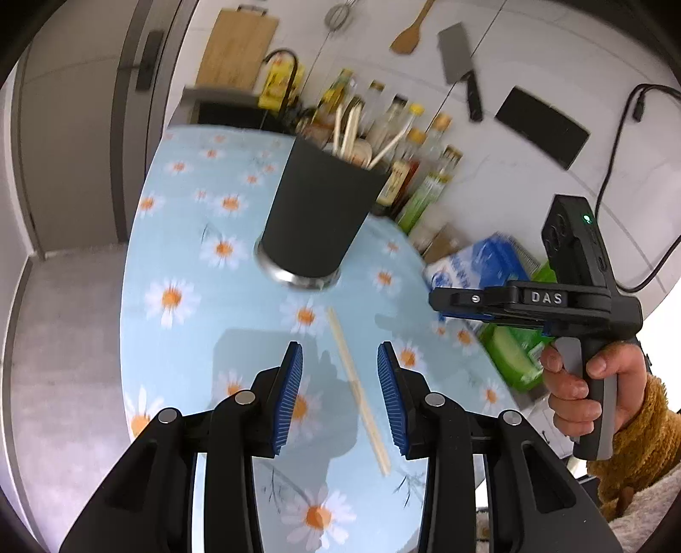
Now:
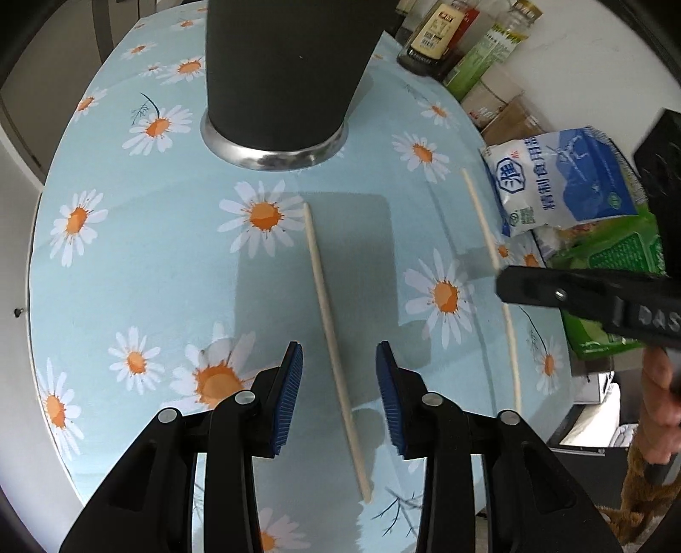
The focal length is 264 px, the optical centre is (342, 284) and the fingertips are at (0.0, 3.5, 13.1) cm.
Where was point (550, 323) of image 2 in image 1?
[485, 368]
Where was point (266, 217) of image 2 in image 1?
[307, 317]
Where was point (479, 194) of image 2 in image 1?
[422, 300]
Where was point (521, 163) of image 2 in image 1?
[448, 272]
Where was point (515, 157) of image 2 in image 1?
[444, 269]
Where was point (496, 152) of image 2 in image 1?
[432, 269]
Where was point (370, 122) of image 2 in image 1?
[352, 260]
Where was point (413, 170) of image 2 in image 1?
[380, 291]
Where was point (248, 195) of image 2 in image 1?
[295, 302]
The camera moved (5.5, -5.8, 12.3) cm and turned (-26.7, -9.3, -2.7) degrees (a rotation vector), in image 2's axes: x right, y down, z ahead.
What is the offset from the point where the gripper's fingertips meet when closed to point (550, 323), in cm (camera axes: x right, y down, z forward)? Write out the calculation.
In image 1: (485, 368)
Lens distortion: too large to triangulate
Estimated depth ≈ 21.3 cm
Right of the camera ≈ 22.2 cm
Down from the camera ≈ 4.1 cm
From the fingertips = (right, down, depth) − fingertips = (22.2, 4.1, 21.3) − (0.0, 3.5, 13.1) = (22.2, 0.6, 8.2) cm
Would the fingertips close on that exact spot? no
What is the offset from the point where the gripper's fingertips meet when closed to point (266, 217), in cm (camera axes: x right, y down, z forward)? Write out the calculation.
In image 1: (307, 317)
Lens distortion: small
Corrected for the turn = (307, 317) rotated by (26.7, 9.3, 2.7) degrees = (352, 189)
Parallax in x = 352 − 266 = 86 px
Pixels from centre = 352 − 342 = 10 px
Depth = (focal length × move right − pixels from centre × move ahead) ÷ parallax = (264 × 5.5 − 10 × 12.3) ÷ 86 = (1452 − 123) ÷ 86 = 1329 ÷ 86 = 15.5 cm
Right of the camera ≈ -4.7 cm
Down from the camera ≈ -4.2 cm
From the fingertips = (right, down, depth) − fingertips = (-4.7, -4.2, 15.5) − (0.0, 3.5, 13.1) = (-4.7, -7.7, 2.4) cm
Would the fingertips close on that exact spot? no
